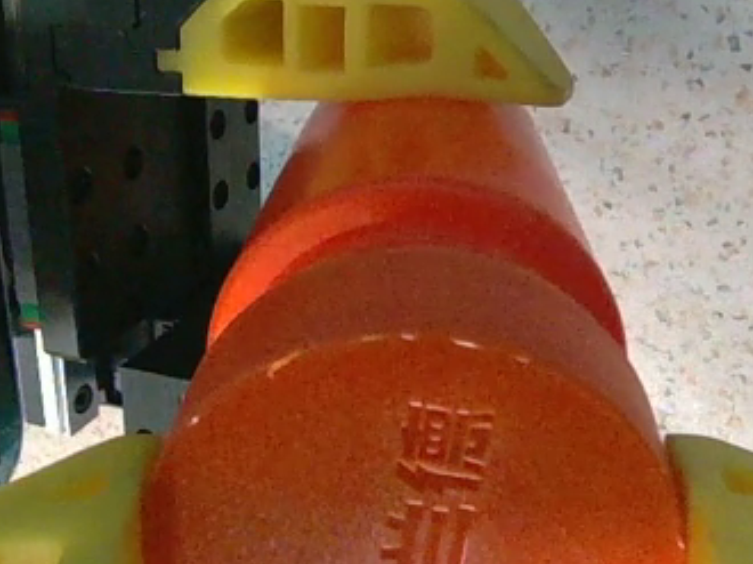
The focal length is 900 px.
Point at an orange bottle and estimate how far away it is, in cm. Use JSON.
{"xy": [409, 496], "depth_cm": 7.9}
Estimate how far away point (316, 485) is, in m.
0.079
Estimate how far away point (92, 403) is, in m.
0.178
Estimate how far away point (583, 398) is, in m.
0.076
